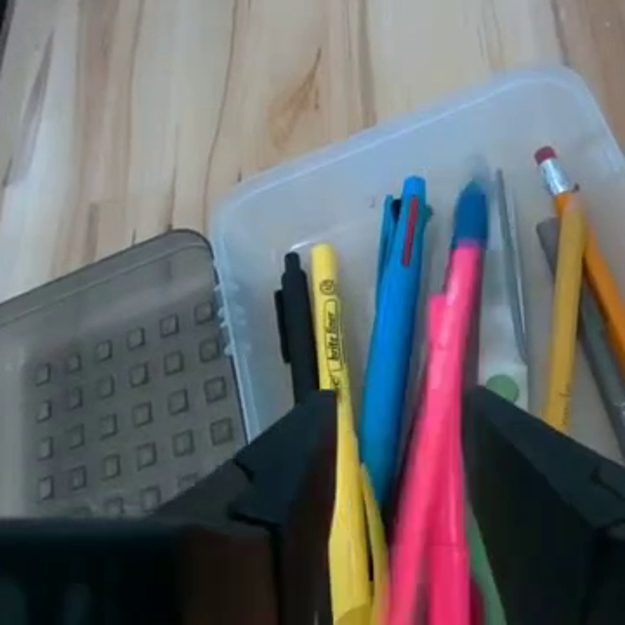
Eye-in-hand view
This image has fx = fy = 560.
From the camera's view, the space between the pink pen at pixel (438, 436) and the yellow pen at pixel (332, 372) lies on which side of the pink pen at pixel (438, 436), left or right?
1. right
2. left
2. left
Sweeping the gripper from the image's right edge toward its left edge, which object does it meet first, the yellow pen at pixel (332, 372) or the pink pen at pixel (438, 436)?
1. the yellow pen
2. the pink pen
2. the pink pen
